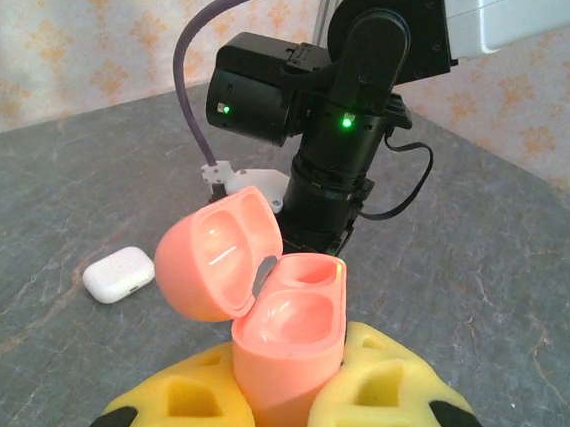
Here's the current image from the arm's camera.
Depth reading at pixel (33, 279)? Roughly is fine.
It's 35 centimetres away.

Compared with pixel (98, 173), is pixel (304, 418) farther from the camera? Answer yes or no.
No

how far behind pixel (259, 321), depth-wise, is pixel (505, 148)? Roughly is fine.
Roughly 64 centimetres farther from the camera.

Is the camera more than 10 centimetres away from pixel (455, 53)? Answer yes or no.
Yes

Estimate, in the real 3D scene, the distance from pixel (455, 53) to pixel (304, 418). Roughly is fine.
They're about 22 centimetres apart.

How far does the camera sit from pixel (127, 179)? Roughly is fine.
Roughly 48 centimetres from the viewpoint.

Measure pixel (33, 279) to pixel (259, 321), straight line. Roughly is fine.
approx 36 centimetres

